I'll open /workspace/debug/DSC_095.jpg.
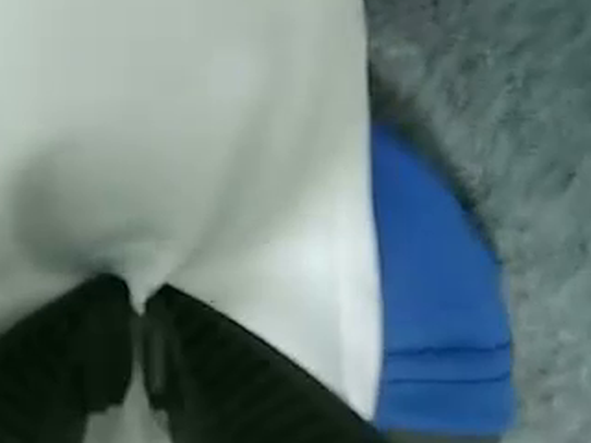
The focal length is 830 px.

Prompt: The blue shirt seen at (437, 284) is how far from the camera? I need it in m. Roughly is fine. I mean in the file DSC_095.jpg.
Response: About 0.16 m.

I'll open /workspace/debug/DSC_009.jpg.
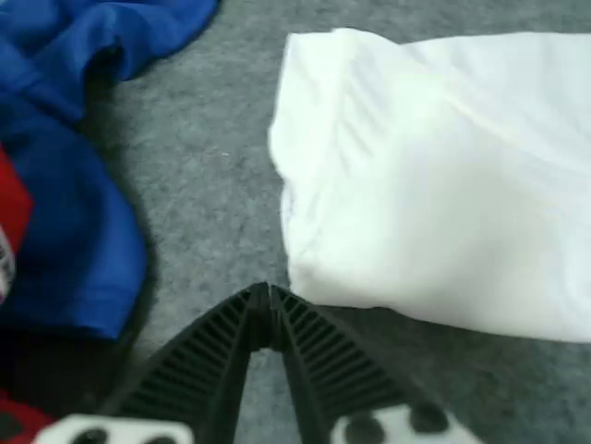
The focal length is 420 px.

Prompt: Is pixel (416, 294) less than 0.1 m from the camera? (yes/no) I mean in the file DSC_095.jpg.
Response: No.

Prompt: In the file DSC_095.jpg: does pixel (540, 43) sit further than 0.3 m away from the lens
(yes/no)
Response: No.

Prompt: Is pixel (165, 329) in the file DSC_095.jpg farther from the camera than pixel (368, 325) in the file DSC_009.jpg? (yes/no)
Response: No.

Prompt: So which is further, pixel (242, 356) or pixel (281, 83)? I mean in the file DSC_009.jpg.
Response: Pixel (281, 83).

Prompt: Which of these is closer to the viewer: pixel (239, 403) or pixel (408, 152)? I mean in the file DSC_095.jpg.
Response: Pixel (239, 403).

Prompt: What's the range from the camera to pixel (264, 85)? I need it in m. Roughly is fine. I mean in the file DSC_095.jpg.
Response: About 0.14 m.

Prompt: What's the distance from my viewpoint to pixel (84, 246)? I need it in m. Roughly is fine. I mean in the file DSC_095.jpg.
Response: About 0.15 m.

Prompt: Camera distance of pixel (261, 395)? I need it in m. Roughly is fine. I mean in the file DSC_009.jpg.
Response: About 0.15 m.

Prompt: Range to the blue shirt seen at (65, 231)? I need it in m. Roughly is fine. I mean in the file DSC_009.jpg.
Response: About 0.16 m.

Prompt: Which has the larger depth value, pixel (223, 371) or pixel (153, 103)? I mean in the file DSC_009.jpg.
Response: Pixel (153, 103).

